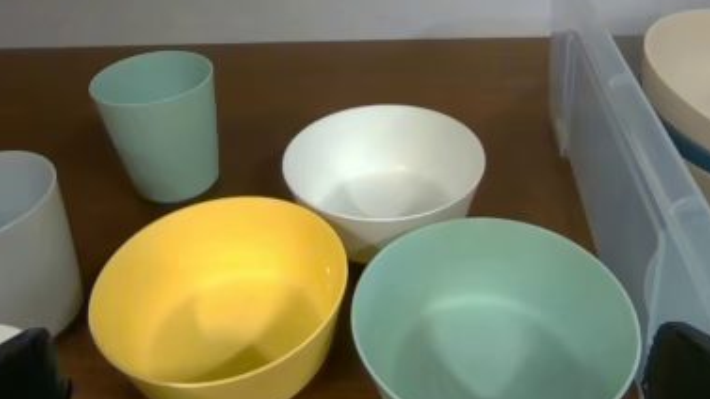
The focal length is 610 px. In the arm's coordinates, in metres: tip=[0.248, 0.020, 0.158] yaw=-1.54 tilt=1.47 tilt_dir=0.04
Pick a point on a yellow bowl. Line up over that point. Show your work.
Yellow bowl: pixel (219, 285)
Where the gripper would land: below the picture
Gap right in the picture ~ -0.081 m
Gap up in the picture ~ 0.164 m
Picture right, in the arm's axes = (cos(yaw), sin(yaw)) = (cos(-1.54), sin(-1.54)) = (0.031, -1.000)
Picture up, in the arm's axes = (-sin(yaw), cos(yaw)) = (1.000, 0.031)
Move = gap right * picture right + gap up * picture up = -0.081 * (0.031, -1.000) + 0.164 * (1.000, 0.031) = (0.161, 0.086) m
Target = tip + move = (0.248, 0.020) + (0.161, 0.086) = (0.409, 0.106) m
Length of the move = sqrt(0.161**2 + 0.086**2) = 0.183 m
Lined up to begin with (within 0.02 m)? 0.183 >= 0.02, so no
